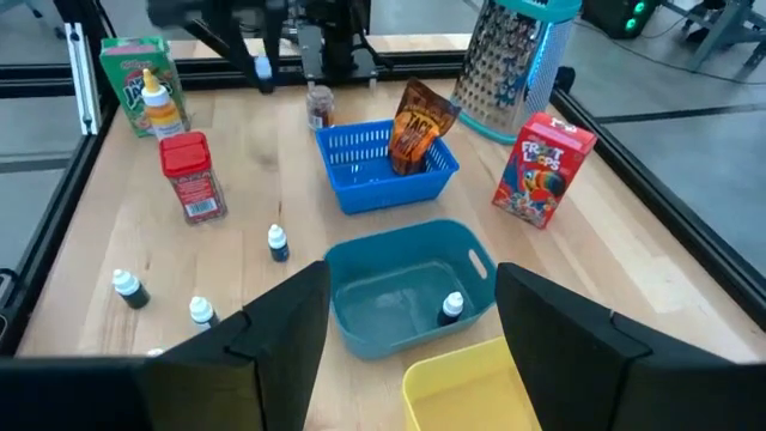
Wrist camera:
To get the teal tray near (397, 268) to the blue basket near (371, 187), which way does it have to go in the frame: down or up?
A: up
B: down
A
To be placed on the blue basket near (371, 187), does the yellow tray near (463, 390) have to go down or up in the frame?
A: up
B: down
A
To line the gripper up with the yellow tray near (463, 390) along the image's horizontal axis, should it move left or right?
A: right
B: left
A
The gripper won't move. Which way, right or left in this image, does the blue basket near (371, 187) have to travel to get in line with it?
A: right
B: left
A
